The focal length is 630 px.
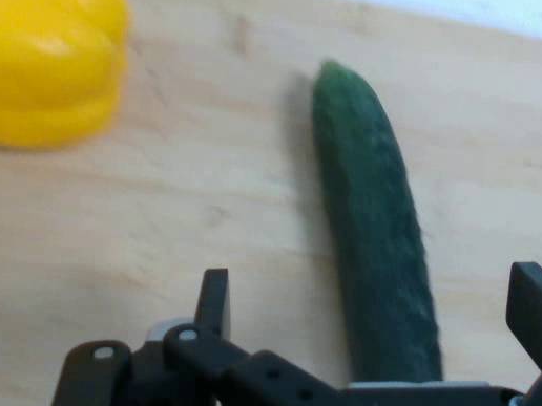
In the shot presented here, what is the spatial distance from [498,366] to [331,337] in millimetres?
80

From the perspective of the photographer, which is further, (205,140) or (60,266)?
(205,140)

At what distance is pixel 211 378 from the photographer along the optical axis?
121mm

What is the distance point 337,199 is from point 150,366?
0.167 metres

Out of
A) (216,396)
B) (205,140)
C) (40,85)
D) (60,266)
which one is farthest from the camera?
(205,140)

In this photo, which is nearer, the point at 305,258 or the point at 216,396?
the point at 216,396

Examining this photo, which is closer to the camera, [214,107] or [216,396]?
[216,396]

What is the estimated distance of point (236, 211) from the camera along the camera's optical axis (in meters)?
0.290

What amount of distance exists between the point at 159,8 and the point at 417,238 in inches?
6.59

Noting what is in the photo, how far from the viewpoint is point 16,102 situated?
242 millimetres

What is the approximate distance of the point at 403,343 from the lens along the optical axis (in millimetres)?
255

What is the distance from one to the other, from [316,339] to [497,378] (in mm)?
86

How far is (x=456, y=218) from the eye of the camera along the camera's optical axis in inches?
12.37

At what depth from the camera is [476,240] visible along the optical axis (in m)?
0.313

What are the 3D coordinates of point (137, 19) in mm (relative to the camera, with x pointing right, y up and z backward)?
(-65, 89, -311)

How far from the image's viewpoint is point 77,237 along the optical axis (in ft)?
0.882

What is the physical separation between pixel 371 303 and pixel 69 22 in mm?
160

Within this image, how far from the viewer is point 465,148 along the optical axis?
1.081 feet

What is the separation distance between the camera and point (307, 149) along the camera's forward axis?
12.15 inches

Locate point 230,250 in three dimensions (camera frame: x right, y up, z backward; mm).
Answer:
(-18, -21, -282)

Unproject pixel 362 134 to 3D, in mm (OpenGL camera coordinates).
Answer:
(41, 31, -287)

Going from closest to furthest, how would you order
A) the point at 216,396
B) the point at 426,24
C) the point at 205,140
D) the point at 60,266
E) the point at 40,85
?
the point at 216,396 → the point at 40,85 → the point at 60,266 → the point at 205,140 → the point at 426,24

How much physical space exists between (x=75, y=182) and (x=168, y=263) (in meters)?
0.054
